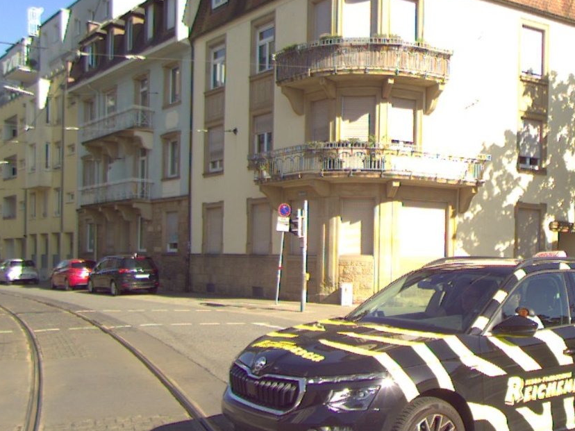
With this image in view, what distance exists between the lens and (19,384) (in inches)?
319

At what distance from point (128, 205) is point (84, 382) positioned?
29.9m

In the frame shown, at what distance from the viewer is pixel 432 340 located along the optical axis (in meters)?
4.22

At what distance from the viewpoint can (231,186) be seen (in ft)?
95.1

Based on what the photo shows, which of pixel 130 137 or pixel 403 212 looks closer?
pixel 403 212

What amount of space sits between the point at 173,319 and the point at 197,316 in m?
1.13

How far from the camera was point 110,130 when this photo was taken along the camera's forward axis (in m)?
37.6

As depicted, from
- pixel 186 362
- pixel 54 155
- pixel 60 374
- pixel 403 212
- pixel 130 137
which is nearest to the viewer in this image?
pixel 60 374

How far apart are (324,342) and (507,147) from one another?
74.8ft

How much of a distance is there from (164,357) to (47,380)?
203 cm

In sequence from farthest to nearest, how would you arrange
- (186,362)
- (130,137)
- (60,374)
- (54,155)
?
(54,155) → (130,137) → (186,362) → (60,374)

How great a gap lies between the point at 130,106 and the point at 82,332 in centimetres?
2341

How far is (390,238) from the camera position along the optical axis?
23286mm

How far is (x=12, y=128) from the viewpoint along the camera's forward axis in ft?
178

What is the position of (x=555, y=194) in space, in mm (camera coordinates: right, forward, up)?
(10764, 26361, 850)

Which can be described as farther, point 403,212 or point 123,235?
point 123,235

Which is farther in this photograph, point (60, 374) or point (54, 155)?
point (54, 155)

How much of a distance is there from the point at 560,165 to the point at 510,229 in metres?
3.66

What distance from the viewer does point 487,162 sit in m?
25.0

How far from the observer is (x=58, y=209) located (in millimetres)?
45905

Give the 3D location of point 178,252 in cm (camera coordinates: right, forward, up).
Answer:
(-484, 3256, -169)

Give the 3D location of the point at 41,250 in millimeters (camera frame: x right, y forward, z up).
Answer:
(-16184, 49028, -2382)

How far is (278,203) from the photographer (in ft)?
78.5
